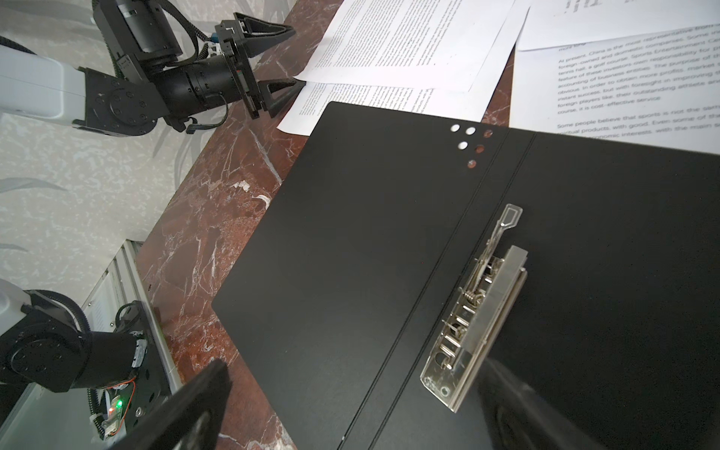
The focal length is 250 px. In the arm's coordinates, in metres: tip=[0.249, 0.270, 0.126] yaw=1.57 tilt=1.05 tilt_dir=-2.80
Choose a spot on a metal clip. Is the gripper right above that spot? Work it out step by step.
Metal clip: pixel (488, 293)
Spot straight below the gripper: (428, 369)
Offset right in the picture ≈ 0.050 m
Offset up in the picture ≈ 0.039 m
Picture right, in the arm's axes = (cos(yaw), sin(yaw)) = (cos(1.57), sin(1.57)) = (0.001, 1.000)
Picture up, in the arm's axes = (-sin(yaw), cos(yaw)) = (-1.000, 0.001)
Move = offset right × picture right + offset up × picture up = 0.050 × (0.001, 1.000) + 0.039 × (-1.000, 0.001) = (-0.039, 0.050) m
New position = tip + move = (0.249, 0.270) + (-0.039, 0.050) = (0.210, 0.320) m
Distance to move = √((-0.039)² + 0.050²) = 0.063 m
Lined up (within 0.02 m)? 0.063 ≥ 0.02, so no
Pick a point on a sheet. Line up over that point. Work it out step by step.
Sheet: pixel (628, 89)
Spot straight below the gripper: (428, 369)
Offset right in the picture ≈ 0.170 m
Offset up in the picture ≈ 0.164 m
Picture right, in the arm's axes = (cos(yaw), sin(yaw)) = (cos(1.57), sin(1.57)) = (0.001, 1.000)
Picture up, in the arm's axes = (-sin(yaw), cos(yaw)) = (-1.000, 0.001)
Move = offset right × picture right + offset up × picture up = 0.170 × (0.001, 1.000) + 0.164 × (-1.000, 0.001) = (-0.164, 0.170) m
New position = tip + move = (0.249, 0.270) + (-0.164, 0.170) = (0.085, 0.440) m
Distance to move = √((-0.164)² + 0.170²) = 0.236 m
Already lined up (within 0.02 m)? 0.236 ≥ 0.02, so no
